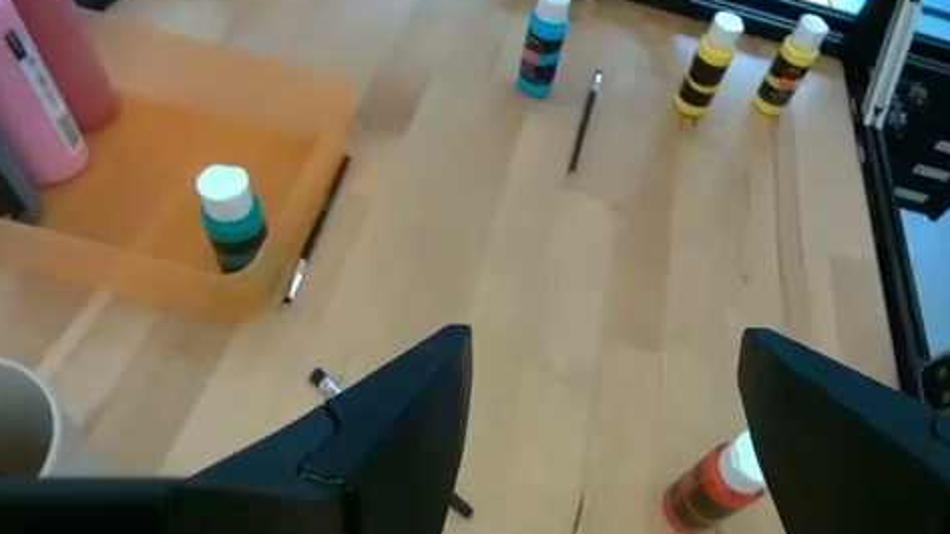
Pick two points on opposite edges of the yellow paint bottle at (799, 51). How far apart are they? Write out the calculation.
Physical size ≈ 10.0 cm
Endpoints: (761, 110), (820, 19)
Size in the image = √((820 − 761)² + (110 − 19)²) = 108 px
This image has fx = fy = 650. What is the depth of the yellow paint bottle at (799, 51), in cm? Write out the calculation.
Depth = focal length × physical size ÷ size in the image = 650 × 10.0 ÷ 108 = 60.2 cm
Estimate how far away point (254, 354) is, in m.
0.411
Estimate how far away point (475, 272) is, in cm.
47.9
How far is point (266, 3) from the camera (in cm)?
61.2
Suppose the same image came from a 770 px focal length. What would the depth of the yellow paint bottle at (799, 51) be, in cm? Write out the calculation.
Depth = focal length × physical size ÷ size in the image = 770 × 10.0 ÷ 108 = 71.3 cm
